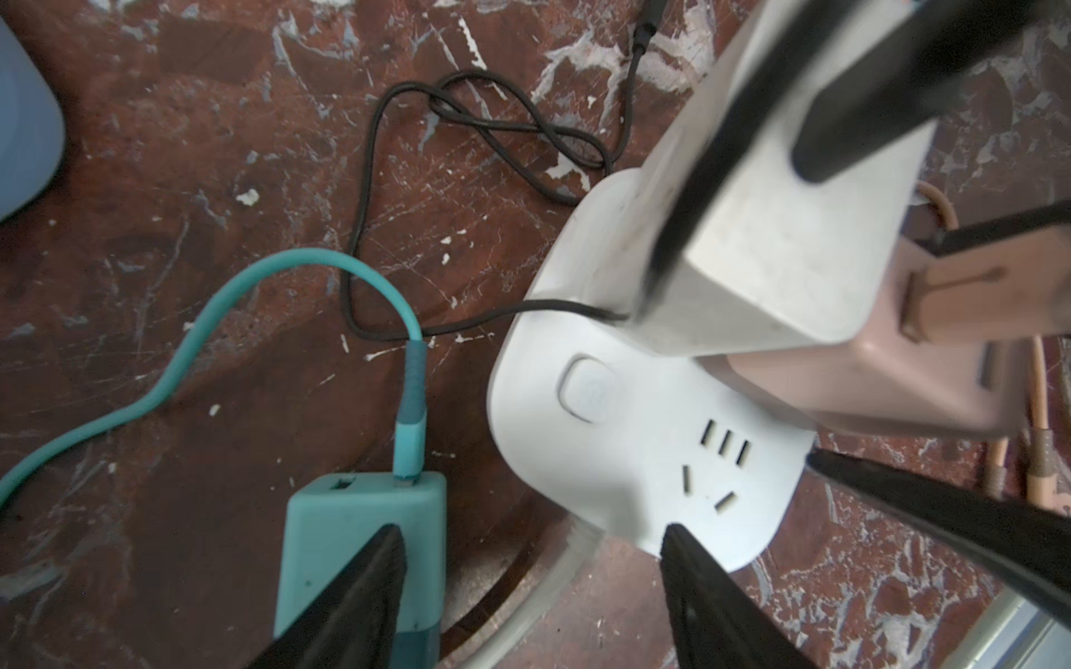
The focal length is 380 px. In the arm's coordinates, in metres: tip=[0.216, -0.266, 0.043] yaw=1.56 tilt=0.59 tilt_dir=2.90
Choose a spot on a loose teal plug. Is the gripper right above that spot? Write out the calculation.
Loose teal plug: pixel (411, 443)
Spot straight below the gripper: (513, 501)
Offset right in the image ≈ -0.032 m
Offset up in the image ≈ 0.023 m
Image right, in the arm's axes = (cos(yaw), sin(yaw)) = (cos(1.56), sin(1.56)) = (0.011, 1.000)
Image up, in the arm's axes = (-sin(yaw), cos(yaw)) = (-1.000, 0.011)
Move = offset right × image right + offset up × image up = -0.032 × (0.011, 1.000) + 0.023 × (-1.000, 0.011) = (-0.023, -0.032) m
Target = tip + move = (0.216, -0.266) + (-0.023, -0.032) = (0.193, -0.298) m
Length of the move = √((-0.023)² + (-0.032)²) = 0.039 m
Lined up (within 0.02 m)? 0.039 ≥ 0.02, so no
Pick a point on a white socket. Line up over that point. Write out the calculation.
White socket: pixel (626, 463)
Spot straight below the gripper: (513, 501)
Offset right in the image ≈ 0.028 m
Offset up in the image ≈ 0.017 m
Image right, in the arm's axes = (cos(yaw), sin(yaw)) = (cos(1.56), sin(1.56)) = (0.011, 1.000)
Image up, in the arm's axes = (-sin(yaw), cos(yaw)) = (-1.000, 0.011)
Move = offset right × image right + offset up × image up = 0.028 × (0.011, 1.000) + 0.017 × (-1.000, 0.011) = (-0.017, 0.028) m
Target = tip + move = (0.216, -0.266) + (-0.017, 0.028) = (0.199, -0.238) m
Length of the move = √((-0.017)² + 0.028²) = 0.033 m
Lined up already (within 0.02 m)? 0.033 ≥ 0.02, so no
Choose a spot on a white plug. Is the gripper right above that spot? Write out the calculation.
White plug: pixel (770, 243)
Spot straight below the gripper: (513, 501)
Offset right in the image ≈ 0.025 m
Offset up in the image ≈ 0.057 m
Image right, in the arm's axes = (cos(yaw), sin(yaw)) = (cos(1.56), sin(1.56)) = (0.011, 1.000)
Image up, in the arm's axes = (-sin(yaw), cos(yaw)) = (-1.000, 0.011)
Move = offset right × image right + offset up × image up = 0.025 × (0.011, 1.000) + 0.057 × (-1.000, 0.011) = (-0.057, 0.026) m
Target = tip + move = (0.216, -0.266) + (-0.057, 0.026) = (0.159, -0.240) m
Length of the move = √((-0.057)² + 0.026²) = 0.063 m
Lined up (within 0.02 m)? 0.063 ≥ 0.02, so no
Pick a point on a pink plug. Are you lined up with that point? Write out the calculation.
Pink plug: pixel (869, 371)
Spot straight below the gripper: (513, 501)
Offset right in the image ≈ 0.057 m
Offset up in the image ≈ 0.041 m
Image right, in the arm's axes = (cos(yaw), sin(yaw)) = (cos(1.56), sin(1.56)) = (0.011, 1.000)
Image up, in the arm's axes = (-sin(yaw), cos(yaw)) = (-1.000, 0.011)
Move = offset right × image right + offset up × image up = 0.057 × (0.011, 1.000) + 0.041 × (-1.000, 0.011) = (-0.040, 0.057) m
Target = tip + move = (0.216, -0.266) + (-0.040, 0.057) = (0.176, -0.209) m
Length of the move = √((-0.040)² + 0.057²) = 0.070 m
Lined up (within 0.02 m)? 0.070 ≥ 0.02, so no
